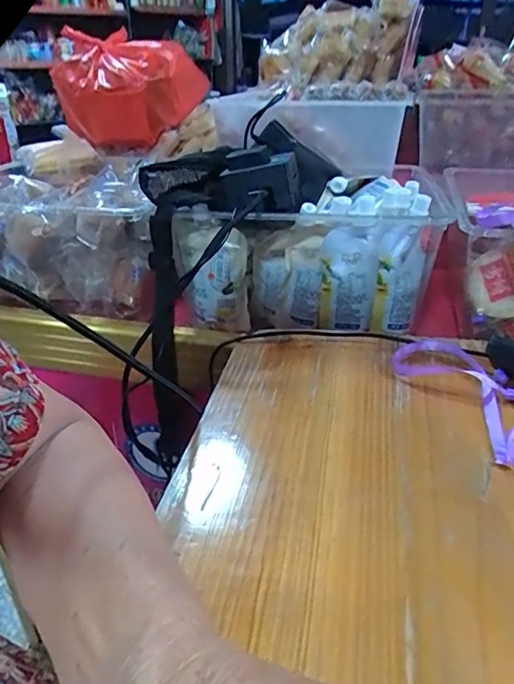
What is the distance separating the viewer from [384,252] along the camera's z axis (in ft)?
1.680

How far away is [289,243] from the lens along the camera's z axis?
0.546 meters

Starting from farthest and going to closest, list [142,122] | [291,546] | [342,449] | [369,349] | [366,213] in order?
[142,122] > [366,213] > [369,349] > [342,449] > [291,546]

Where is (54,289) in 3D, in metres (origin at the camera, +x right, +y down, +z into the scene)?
(-0.253, -0.066, 0.656)

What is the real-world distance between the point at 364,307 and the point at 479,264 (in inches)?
4.84

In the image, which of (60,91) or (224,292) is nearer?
(224,292)

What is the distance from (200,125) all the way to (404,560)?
0.759 meters

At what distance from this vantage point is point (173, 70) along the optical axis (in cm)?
79.6

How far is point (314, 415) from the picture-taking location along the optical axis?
0.375 metres

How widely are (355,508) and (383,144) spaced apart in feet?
2.012

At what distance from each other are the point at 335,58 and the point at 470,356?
0.792 meters

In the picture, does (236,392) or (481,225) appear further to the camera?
(481,225)

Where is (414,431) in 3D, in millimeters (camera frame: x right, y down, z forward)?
(107, 61, 355)

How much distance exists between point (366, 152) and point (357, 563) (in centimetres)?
66.9

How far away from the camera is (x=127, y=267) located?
0.590m

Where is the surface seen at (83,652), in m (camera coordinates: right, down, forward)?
(-0.060, 0.107, 0.183)

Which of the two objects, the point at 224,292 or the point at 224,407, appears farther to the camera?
the point at 224,292

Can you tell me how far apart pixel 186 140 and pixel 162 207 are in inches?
16.25

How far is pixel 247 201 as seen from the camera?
53.4cm

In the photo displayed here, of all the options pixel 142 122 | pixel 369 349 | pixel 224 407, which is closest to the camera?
pixel 224 407

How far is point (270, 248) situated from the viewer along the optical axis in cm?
55.2

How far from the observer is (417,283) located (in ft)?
1.836

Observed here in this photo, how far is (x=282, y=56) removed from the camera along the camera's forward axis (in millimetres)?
1027
